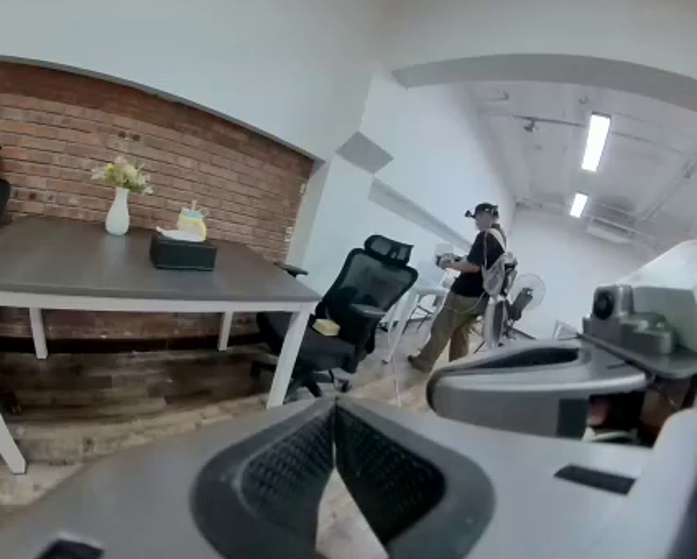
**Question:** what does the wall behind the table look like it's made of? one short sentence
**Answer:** It looks like it's made of red-brown brick.

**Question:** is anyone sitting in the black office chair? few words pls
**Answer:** No, it's unoccupied.

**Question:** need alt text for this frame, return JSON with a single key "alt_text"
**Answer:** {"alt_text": "Wide-angle gripper view of a room with a table holding a vase of flowers, a black mesh office chair, and a person in a cap standing in the background."}

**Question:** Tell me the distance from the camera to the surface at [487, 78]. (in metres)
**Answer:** The surface at [487, 78] sits 1.08 m from the camera.

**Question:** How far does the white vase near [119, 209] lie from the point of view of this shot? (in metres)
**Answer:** The distance between the camera and the white vase near [119, 209] comes out to 0.78 m.

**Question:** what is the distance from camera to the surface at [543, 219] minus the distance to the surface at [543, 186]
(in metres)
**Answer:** The depth of the surface at [543, 219] exceeds that of the surface at [543, 186] by 0.65 m.

